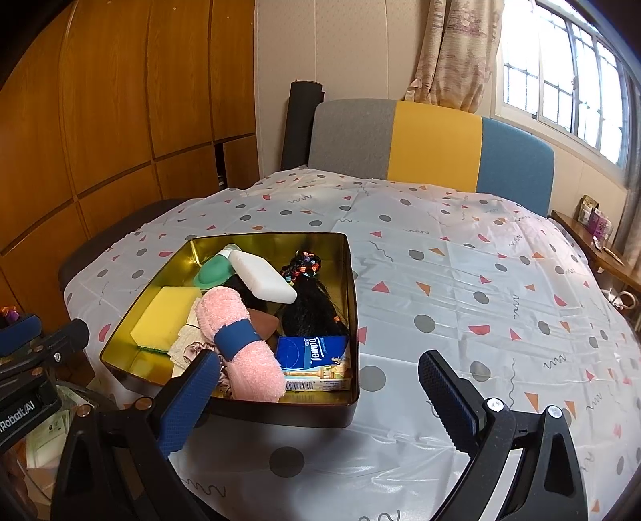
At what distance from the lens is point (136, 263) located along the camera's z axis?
434 millimetres

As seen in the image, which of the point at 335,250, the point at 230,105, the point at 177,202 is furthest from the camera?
the point at 230,105

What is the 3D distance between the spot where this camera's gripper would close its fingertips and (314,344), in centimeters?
11.3

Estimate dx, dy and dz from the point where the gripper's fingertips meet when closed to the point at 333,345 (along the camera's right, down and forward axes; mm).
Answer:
(14, 28, 108)

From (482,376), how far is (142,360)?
1.380ft

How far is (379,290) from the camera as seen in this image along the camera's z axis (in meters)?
0.354

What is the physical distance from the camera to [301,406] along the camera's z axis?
16.5 centimetres

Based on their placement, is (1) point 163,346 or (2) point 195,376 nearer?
(2) point 195,376

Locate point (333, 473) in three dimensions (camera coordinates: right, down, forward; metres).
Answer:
(0.012, 0.163, 0.161)

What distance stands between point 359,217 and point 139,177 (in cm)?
90.1

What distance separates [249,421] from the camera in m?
0.200

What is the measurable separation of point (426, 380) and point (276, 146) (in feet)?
5.282

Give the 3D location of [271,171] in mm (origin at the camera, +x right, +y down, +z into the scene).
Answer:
(-317, -725, 1517)

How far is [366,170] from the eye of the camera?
3.208ft

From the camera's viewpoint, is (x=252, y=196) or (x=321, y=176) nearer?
(x=252, y=196)

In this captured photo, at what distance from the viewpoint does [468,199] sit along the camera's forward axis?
719 mm

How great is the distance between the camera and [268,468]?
0.164m

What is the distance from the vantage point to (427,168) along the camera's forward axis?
861 mm

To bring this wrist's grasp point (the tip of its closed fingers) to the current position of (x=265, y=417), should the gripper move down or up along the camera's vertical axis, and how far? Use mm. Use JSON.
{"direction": "down", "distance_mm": 79}

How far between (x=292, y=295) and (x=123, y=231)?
0.681m

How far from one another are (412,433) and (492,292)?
29.9 cm

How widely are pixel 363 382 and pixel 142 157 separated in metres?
1.105

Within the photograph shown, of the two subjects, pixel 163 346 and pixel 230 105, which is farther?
pixel 230 105

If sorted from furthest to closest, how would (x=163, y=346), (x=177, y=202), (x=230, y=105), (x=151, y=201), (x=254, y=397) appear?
1. (x=230, y=105)
2. (x=151, y=201)
3. (x=177, y=202)
4. (x=163, y=346)
5. (x=254, y=397)

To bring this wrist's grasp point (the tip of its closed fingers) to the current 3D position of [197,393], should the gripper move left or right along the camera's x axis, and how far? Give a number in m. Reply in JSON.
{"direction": "left", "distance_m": 0.049}

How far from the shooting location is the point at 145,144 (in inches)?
28.32

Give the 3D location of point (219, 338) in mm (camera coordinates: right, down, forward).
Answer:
(-90, 53, 208)
